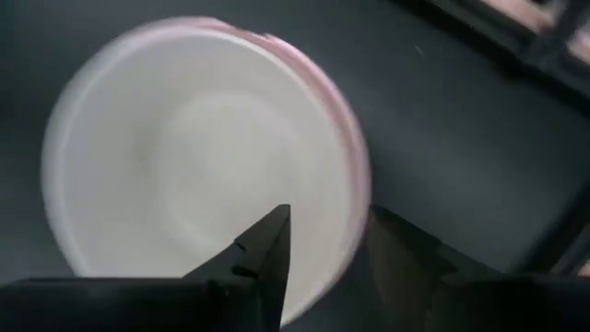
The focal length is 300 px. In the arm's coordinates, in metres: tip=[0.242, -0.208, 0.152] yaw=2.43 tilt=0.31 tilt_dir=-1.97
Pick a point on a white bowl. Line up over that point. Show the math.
White bowl: pixel (184, 157)
Where the gripper would land: (324, 182)
Offset right in the image ≈ -0.096 m
Offset up in the image ≈ 0.018 m
Image right, in the arm's axes = (cos(yaw), sin(yaw)) = (cos(2.43), sin(2.43)) = (-0.757, 0.653)
Image up, in the arm's axes = (-sin(yaw), cos(yaw)) = (-0.653, -0.757)
Move = offset right × image right + offset up × image up = -0.096 × (-0.757, 0.653) + 0.018 × (-0.653, -0.757) = (0.061, -0.076) m
Target = tip + move = (0.242, -0.208) + (0.061, -0.076) = (0.303, -0.284) m
Distance to move = √(0.061² + (-0.076)²) = 0.097 m
Lined up to begin with (within 0.02 m)? 0.097 ≥ 0.02, so no
